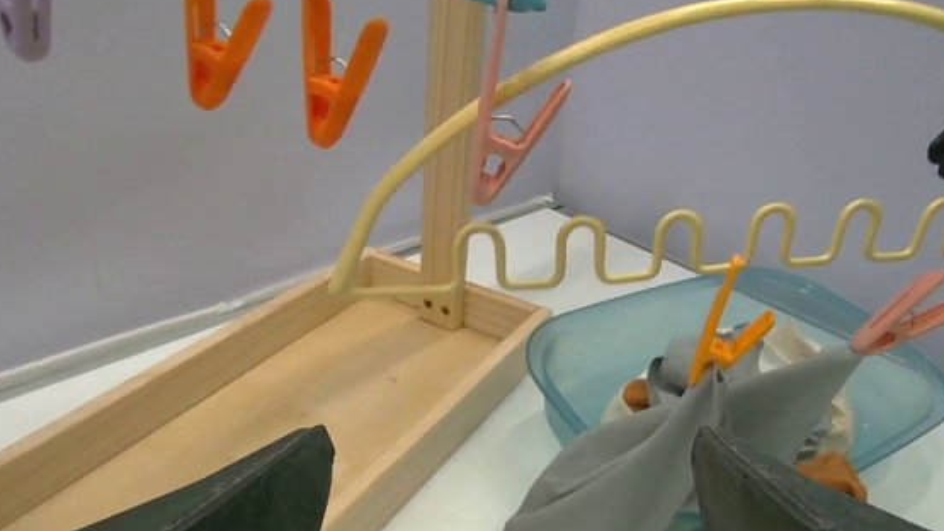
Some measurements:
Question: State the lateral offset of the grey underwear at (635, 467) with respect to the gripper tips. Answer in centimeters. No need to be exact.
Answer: 6 cm right.

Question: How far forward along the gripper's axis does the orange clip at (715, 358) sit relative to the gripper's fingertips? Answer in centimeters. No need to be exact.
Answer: Around 14 cm.

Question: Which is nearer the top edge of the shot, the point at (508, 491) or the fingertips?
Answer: The fingertips.

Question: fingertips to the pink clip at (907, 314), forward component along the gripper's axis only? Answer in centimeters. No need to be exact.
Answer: Around 18 cm.

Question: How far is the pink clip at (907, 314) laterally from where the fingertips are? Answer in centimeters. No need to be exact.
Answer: 22 cm right.

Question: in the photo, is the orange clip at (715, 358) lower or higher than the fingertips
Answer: Higher.

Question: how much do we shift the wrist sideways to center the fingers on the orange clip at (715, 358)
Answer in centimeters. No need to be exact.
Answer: 10 cm right.

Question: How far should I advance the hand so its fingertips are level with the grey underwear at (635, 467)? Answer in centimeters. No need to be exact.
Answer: Around 12 cm.

